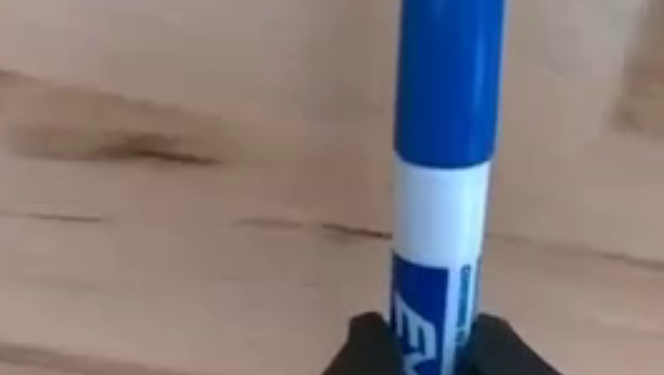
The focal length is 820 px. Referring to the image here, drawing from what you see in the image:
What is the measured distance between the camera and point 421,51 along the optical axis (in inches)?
3.17

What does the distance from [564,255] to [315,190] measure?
3.9cm

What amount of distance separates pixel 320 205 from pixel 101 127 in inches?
1.37

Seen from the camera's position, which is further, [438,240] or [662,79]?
[662,79]

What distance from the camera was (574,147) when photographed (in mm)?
116

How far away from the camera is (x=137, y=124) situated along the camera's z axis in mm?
123

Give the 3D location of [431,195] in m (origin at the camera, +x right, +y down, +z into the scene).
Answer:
(0.010, 0.001, 0.085)

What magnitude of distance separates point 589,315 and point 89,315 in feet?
0.270

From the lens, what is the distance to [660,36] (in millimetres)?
109

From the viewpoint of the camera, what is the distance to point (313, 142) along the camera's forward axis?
12.1 cm

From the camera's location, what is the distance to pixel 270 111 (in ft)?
0.392

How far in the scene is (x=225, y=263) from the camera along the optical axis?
131 mm

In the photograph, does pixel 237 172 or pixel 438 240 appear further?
pixel 237 172

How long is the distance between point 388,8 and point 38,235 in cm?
6.7

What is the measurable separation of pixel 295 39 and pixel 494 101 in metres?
0.041

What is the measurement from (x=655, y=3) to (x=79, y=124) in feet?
0.275

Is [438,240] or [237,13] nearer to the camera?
[438,240]

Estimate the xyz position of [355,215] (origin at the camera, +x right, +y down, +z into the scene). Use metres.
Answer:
(0.004, 0.004, 0.125)

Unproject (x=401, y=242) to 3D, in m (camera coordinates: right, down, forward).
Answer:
(0.008, 0.006, 0.089)

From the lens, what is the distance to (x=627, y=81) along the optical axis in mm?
112

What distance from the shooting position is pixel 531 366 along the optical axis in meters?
0.087
